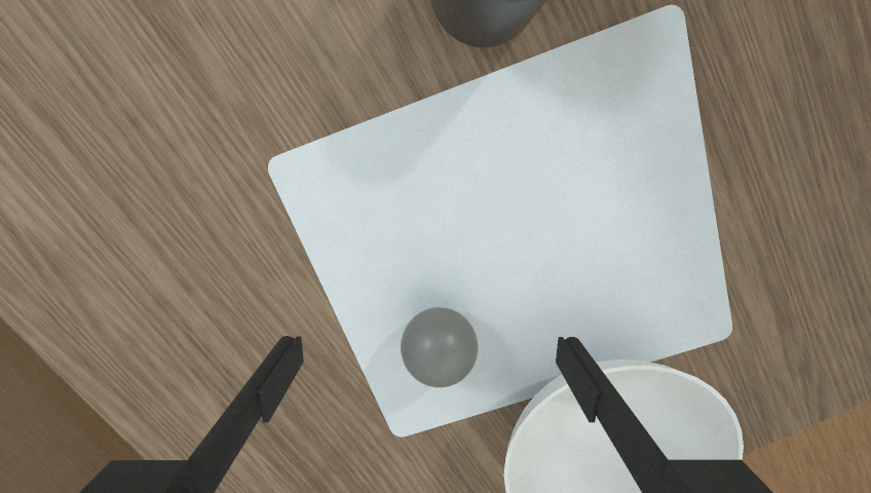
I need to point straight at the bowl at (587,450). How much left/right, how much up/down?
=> I'd say 14 cm right and 18 cm down.
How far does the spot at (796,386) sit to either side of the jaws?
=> 32 cm right, roughly.
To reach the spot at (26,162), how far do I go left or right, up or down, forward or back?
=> 29 cm left, 7 cm up and 13 cm forward.
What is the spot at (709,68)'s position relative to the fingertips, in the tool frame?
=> Head 19 cm right, 13 cm up and 13 cm forward.
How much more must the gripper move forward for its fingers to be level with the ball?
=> 8 cm more.
